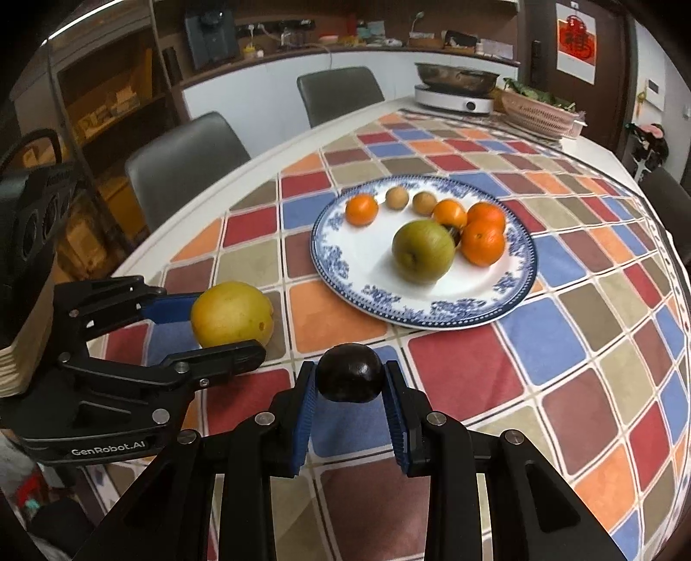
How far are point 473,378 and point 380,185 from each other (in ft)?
0.785

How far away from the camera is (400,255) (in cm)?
19.9

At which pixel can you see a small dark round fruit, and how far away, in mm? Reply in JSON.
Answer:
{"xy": [349, 373], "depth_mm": 103}

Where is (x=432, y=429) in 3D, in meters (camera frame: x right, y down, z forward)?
(0.025, 0.040, 0.070)

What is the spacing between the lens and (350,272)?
218 millimetres

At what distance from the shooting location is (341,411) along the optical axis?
15.9cm

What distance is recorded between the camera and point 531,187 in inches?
12.07

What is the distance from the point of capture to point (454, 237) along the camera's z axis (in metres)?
0.220

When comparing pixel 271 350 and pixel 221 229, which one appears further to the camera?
pixel 221 229

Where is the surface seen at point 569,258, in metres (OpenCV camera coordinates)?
(0.240, -0.043, 0.215)

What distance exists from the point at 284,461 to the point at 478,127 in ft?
2.325

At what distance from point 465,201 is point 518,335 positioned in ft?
0.561

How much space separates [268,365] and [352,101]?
37.31 inches

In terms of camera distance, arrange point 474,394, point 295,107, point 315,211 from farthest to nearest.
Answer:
point 295,107 > point 315,211 > point 474,394

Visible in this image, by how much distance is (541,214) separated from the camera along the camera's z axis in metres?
0.265

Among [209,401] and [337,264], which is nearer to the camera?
[209,401]

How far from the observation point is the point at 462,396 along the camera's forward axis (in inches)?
6.06

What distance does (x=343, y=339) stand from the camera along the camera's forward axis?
191mm
